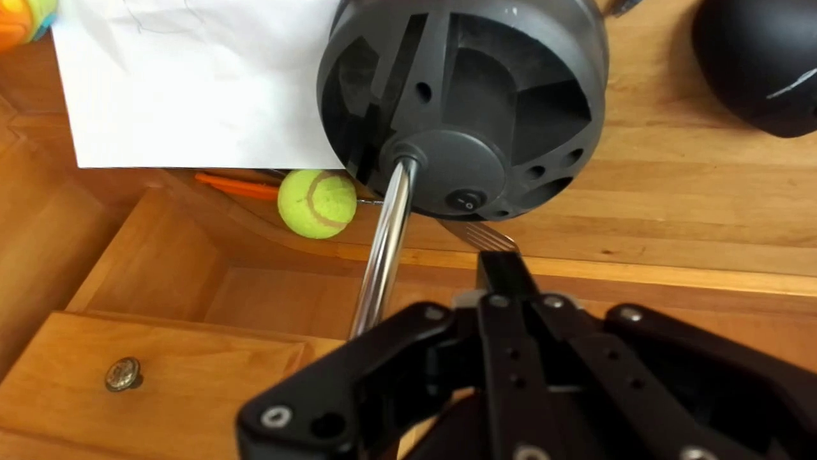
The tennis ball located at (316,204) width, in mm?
63 mm
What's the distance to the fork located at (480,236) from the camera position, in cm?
40.6 cm
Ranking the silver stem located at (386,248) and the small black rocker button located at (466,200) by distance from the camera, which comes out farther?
The small black rocker button
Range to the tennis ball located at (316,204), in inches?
14.1 in
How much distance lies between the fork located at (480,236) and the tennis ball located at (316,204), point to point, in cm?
14.3 cm
